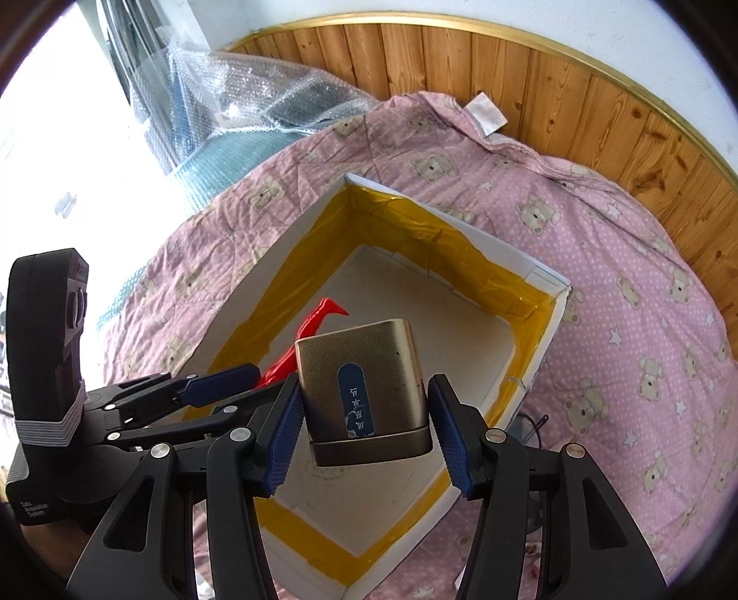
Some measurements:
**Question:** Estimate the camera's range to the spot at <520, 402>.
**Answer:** ~15 cm

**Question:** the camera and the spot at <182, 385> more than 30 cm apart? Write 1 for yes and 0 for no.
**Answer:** 0

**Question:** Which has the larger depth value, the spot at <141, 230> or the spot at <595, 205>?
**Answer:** the spot at <141, 230>

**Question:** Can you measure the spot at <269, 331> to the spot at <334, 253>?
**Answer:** ~11 cm

